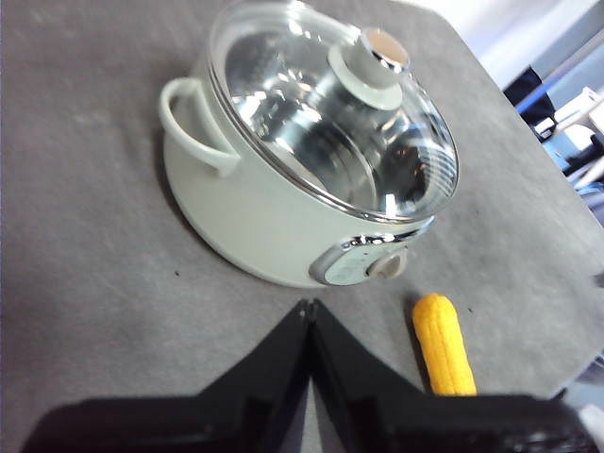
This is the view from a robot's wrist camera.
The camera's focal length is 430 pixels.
**Which is nearer in depth, the point at (374, 280) or the point at (26, 429)? Tell me briefly.**
Closer: the point at (26, 429)

**Can you tell how far the point at (124, 356) is from the camera, in m? Tell me briefly.**
Roughly 0.303 metres.

**does the point at (191, 59) sit closer to the lens than the point at (102, 179) does
(yes/no)**
No

**how far away is the point at (210, 244) from the camera in this shot
Measure in m. Answer in a sentence.**
That's 0.358 metres.

**how far away is the point at (249, 201) from the camera in this shot
Measure in m. Answer in a sentence.**
Its depth is about 0.304 metres.

